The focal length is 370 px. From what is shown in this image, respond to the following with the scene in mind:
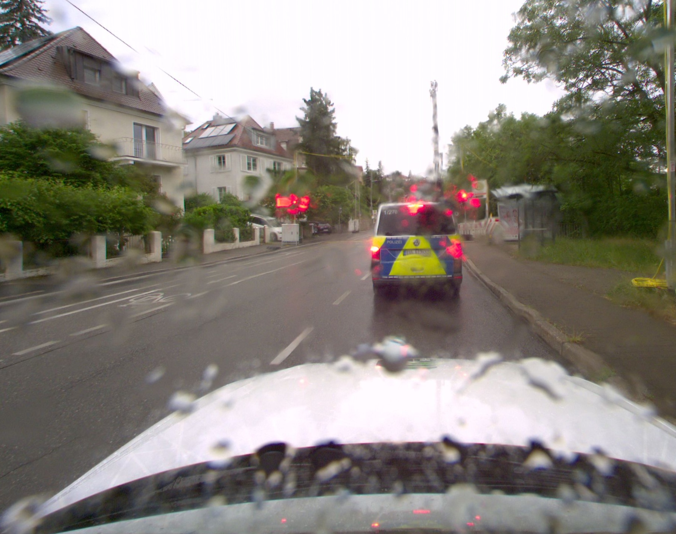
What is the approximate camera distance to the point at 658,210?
13326 millimetres

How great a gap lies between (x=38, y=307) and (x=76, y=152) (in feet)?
34.1

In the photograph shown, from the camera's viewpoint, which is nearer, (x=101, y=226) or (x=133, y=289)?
(x=133, y=289)

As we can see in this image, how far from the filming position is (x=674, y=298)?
161 inches

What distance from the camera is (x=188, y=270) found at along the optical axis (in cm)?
1332

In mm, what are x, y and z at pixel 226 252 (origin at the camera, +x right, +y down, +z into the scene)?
(-5357, -815, 19517)

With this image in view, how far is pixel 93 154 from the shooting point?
16.9 m

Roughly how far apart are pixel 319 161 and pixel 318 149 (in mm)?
2126

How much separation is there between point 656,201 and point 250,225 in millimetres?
20970

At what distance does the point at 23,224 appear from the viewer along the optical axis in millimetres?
11250

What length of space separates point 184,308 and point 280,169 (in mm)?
36480

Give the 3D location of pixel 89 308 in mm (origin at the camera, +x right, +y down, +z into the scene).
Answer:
(-4377, 659, 7666)

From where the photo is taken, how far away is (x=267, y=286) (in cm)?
928

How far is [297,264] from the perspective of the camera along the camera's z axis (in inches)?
546

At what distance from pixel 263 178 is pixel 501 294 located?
35258 millimetres

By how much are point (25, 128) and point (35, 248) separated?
676 cm

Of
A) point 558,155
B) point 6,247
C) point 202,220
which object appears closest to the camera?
point 6,247

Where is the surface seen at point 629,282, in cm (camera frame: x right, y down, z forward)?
(447, 27, 501)

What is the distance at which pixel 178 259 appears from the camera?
16994 mm

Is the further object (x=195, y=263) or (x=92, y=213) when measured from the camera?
(x=195, y=263)

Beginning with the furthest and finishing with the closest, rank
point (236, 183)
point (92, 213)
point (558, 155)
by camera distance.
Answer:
point (236, 183) → point (92, 213) → point (558, 155)

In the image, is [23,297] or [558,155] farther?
[558,155]

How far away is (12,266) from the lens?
36.1 ft
